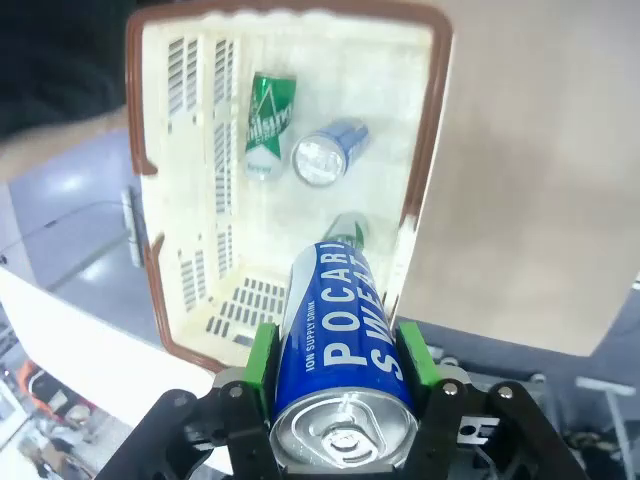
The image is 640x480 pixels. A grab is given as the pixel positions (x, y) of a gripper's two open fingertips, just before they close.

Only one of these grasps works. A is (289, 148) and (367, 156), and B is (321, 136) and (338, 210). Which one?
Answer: A

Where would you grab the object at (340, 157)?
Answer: [[303, 125], [351, 181]]

